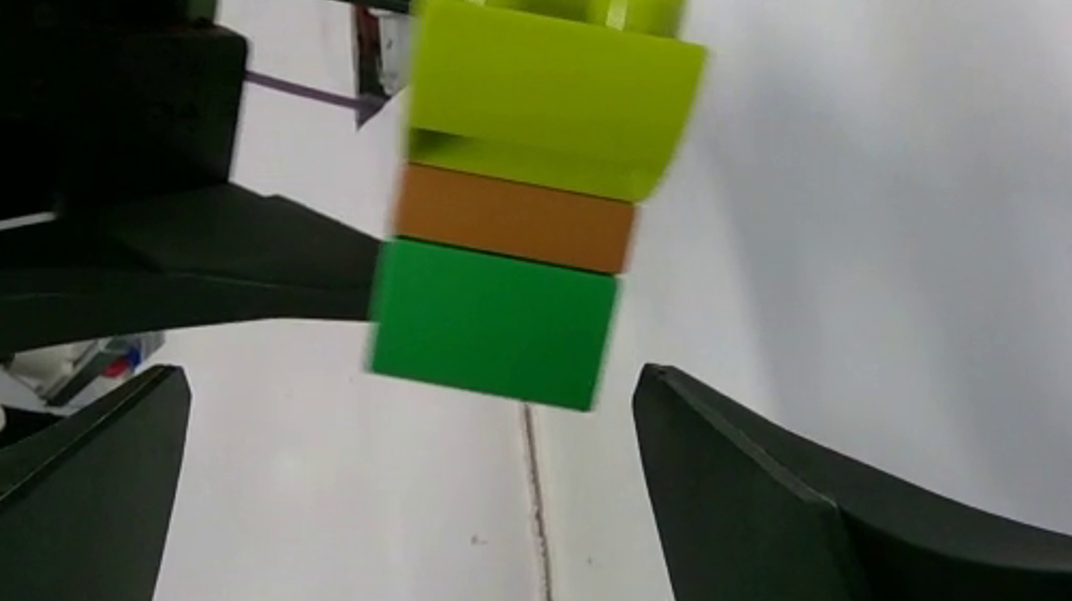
Q: The green brick at (473, 321) width?
A: About 18 mm
Q: How much does the green brick at (473, 321) measure along its longest side?
A: About 31 mm
Q: Q: distance between the yellow-green lego at (553, 78) and the green brick at (473, 321)?
A: About 33 mm
Q: Length of the brown lego at (448, 206) (longest side)?
A: About 30 mm
